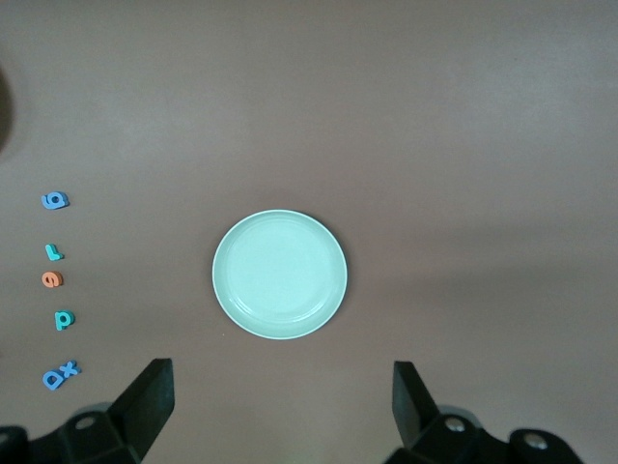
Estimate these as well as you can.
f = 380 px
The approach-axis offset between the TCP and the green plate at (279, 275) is 0.404 m.
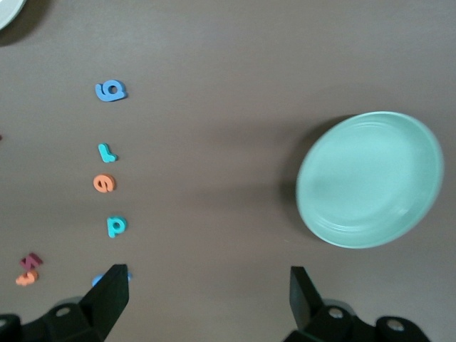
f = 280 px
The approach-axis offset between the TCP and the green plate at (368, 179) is 0.229 m.
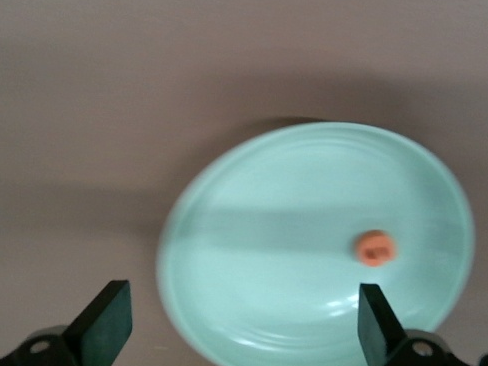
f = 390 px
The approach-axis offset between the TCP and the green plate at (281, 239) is 0.096 m.
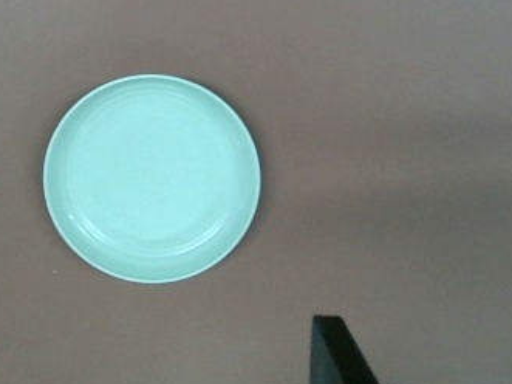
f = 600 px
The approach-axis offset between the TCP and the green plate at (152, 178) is 0.403 m.
